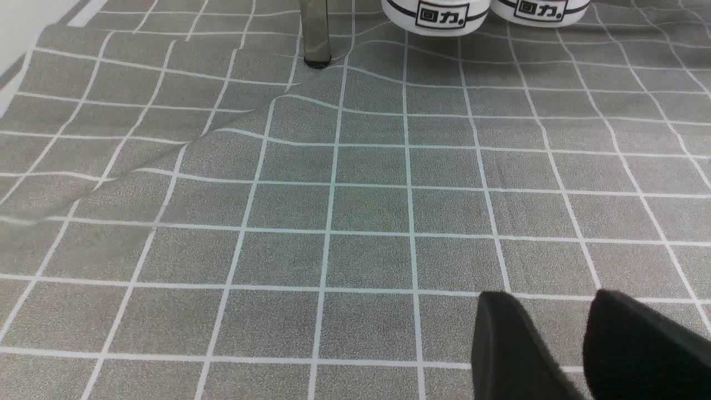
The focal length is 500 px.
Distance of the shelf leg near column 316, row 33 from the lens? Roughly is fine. Around 420 mm
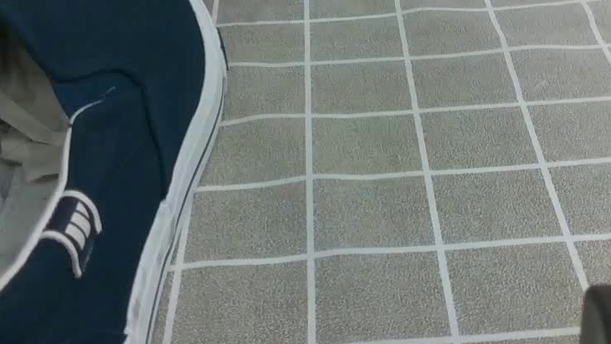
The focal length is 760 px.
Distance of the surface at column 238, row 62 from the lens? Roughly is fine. Around 407 mm
